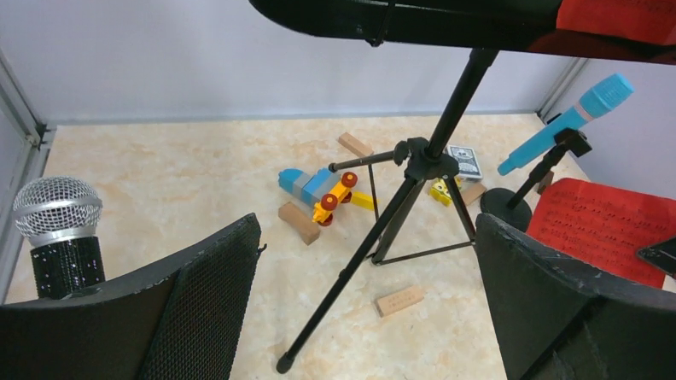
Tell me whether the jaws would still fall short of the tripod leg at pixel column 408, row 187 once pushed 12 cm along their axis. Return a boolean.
True

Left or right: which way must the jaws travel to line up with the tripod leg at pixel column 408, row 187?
Going by the photo, right.

